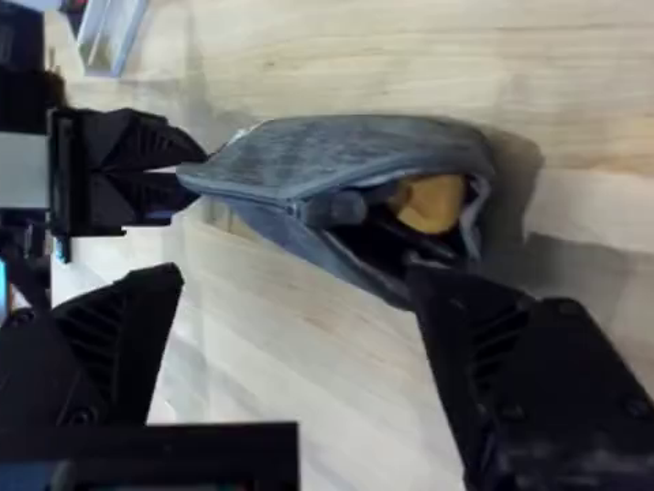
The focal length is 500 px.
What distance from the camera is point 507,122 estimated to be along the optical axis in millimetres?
259

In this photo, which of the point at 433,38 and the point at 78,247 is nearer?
the point at 433,38

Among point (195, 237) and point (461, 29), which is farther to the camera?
point (195, 237)

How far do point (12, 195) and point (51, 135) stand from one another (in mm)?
53

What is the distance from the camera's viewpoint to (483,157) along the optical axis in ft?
0.748

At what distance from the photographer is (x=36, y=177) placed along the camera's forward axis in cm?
36.5

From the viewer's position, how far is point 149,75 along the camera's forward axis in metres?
0.540

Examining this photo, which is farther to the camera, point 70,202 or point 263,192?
point 70,202

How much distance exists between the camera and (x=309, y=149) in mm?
265

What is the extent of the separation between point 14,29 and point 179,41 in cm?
185.5

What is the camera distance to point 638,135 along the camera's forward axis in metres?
0.220

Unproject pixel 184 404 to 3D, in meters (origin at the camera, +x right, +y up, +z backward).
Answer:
(-0.159, -0.177, -0.548)

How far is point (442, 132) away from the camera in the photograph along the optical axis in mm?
239

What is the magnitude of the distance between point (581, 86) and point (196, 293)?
0.388m

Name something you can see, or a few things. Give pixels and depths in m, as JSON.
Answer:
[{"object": "bag", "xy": [324, 156], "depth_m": 0.250}]

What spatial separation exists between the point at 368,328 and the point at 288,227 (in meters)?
0.107

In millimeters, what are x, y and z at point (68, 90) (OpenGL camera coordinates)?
(-399, 239, -739)

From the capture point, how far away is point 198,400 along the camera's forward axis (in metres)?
0.523
